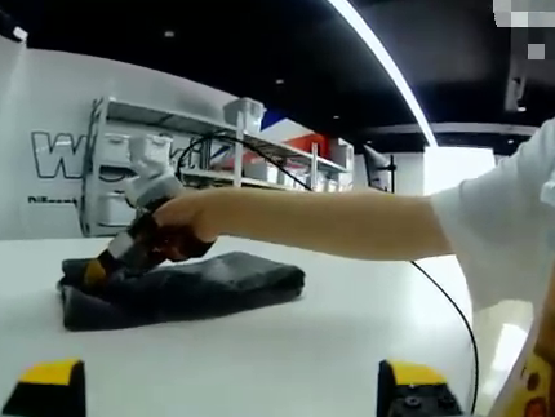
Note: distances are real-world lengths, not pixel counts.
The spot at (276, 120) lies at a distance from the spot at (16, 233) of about 4.089 metres.
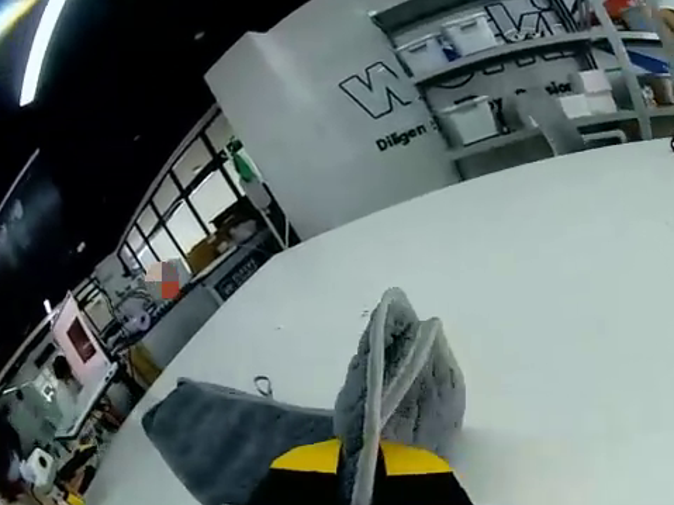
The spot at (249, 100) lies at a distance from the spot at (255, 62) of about 0.391 metres.
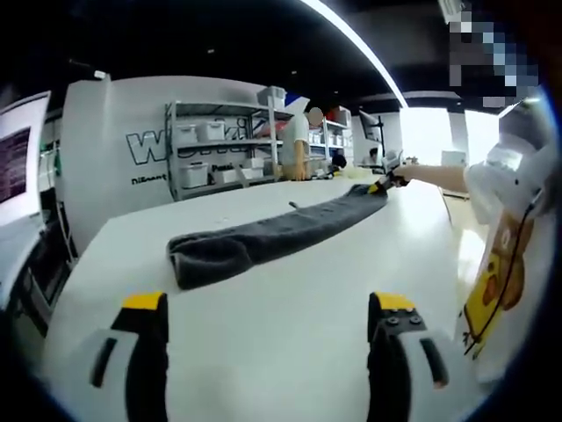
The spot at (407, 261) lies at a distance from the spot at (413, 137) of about 5.963 metres.
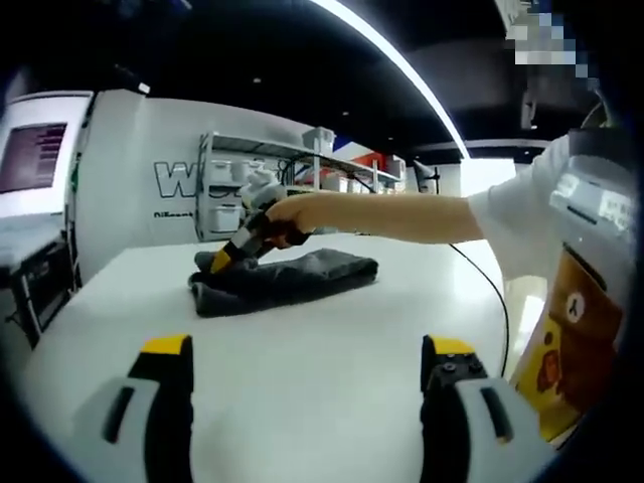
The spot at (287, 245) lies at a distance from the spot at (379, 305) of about 0.192 metres.
